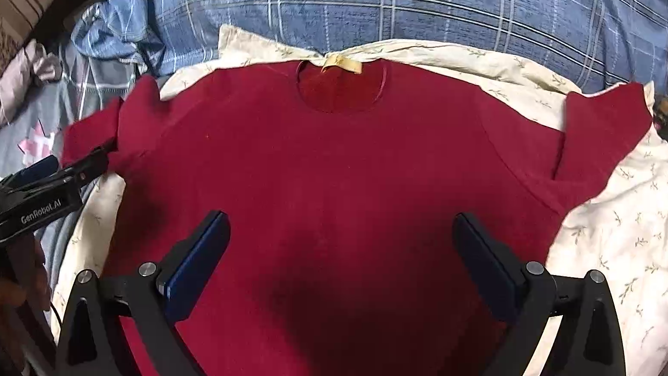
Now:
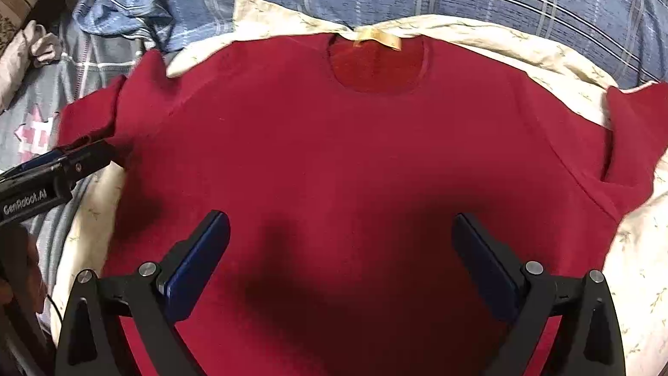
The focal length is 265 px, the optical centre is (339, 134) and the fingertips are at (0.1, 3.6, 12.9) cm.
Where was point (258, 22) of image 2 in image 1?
[239, 50]
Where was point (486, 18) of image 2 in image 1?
[444, 39]
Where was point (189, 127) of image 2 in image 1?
[181, 143]
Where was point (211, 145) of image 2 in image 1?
[200, 158]
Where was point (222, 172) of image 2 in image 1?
[210, 181]
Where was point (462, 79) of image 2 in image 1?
[415, 96]
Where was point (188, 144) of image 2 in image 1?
[181, 158]
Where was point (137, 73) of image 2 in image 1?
[133, 95]
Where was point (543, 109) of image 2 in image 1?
[493, 119]
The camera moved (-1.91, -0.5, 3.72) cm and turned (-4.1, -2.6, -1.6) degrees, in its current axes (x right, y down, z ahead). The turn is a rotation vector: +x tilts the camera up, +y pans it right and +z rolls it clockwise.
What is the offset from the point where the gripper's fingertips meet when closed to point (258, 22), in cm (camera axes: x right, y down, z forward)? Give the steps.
Same point in image 1: (239, 50)
Lens distortion: too large to triangulate
Depth by eye: about 29.7 cm
Right of the camera: about -10.0 cm
Down from the camera: about -13.9 cm
Offset = (right, down, depth) - fingertips = (-10.0, -13.9, 29.7) - (0.1, 3.6, 12.9) = (-10.1, -17.5, 16.8) cm
Between the fingers? no
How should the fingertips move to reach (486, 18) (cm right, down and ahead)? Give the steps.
Same point in image 1: (444, 39)
Lens distortion: too large to triangulate
Depth by eye: about 24.9 cm
Right of the camera: about 16.9 cm
Down from the camera: about -13.3 cm
Offset = (right, down, depth) - fingertips = (16.9, -13.3, 24.9) - (0.1, 3.6, 12.9) = (16.8, -16.9, 12.0) cm
Between the fingers? no
